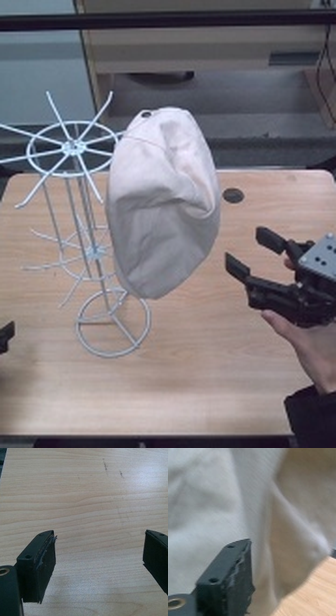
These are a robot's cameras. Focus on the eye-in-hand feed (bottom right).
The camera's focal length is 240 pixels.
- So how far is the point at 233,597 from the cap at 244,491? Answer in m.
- 0.104 m
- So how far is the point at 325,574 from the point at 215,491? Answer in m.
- 0.468 m
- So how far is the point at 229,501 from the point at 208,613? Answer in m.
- 0.110 m
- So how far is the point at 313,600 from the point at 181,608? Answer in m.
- 0.466 m
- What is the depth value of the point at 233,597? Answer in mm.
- 78 mm
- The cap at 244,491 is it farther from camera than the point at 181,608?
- yes
